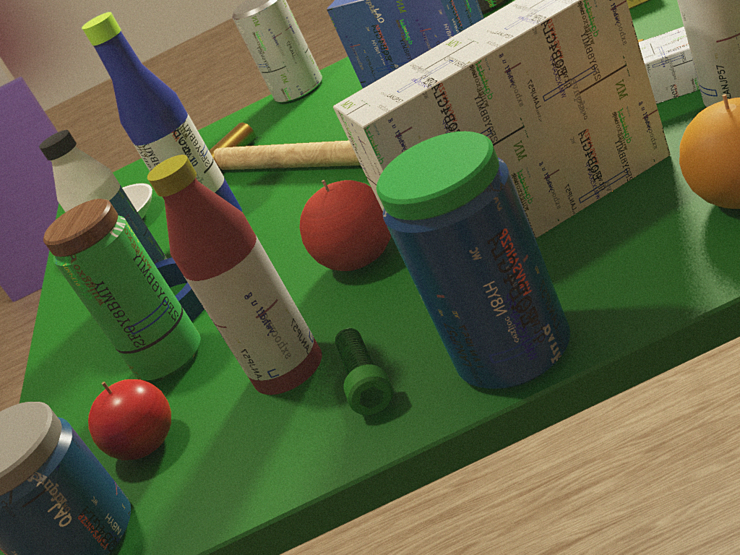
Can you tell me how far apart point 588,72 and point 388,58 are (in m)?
0.188

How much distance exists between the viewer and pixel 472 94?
684 mm

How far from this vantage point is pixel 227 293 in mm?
677

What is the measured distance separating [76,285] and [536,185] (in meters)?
0.358

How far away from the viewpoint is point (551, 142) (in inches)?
28.46

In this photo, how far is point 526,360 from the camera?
2.002ft

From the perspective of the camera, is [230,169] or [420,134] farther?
[230,169]

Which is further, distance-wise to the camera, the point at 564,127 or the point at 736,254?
the point at 564,127

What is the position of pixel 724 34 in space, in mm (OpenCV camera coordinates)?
(266, -182, 739)

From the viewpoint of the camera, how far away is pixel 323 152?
991 millimetres

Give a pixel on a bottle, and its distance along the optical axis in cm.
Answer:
(152,108), 91.8 cm

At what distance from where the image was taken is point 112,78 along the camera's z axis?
0.916 meters

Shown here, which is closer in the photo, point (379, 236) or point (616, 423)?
point (379, 236)

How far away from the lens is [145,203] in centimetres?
107.1

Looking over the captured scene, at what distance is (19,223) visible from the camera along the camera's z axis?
327.6 centimetres

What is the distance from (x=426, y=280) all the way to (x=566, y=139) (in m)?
0.205

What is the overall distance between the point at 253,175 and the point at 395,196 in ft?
1.740

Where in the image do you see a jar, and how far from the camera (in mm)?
(122, 289), 758 mm

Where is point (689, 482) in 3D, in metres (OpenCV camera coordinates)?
(0.534, 0.343, 1.648)
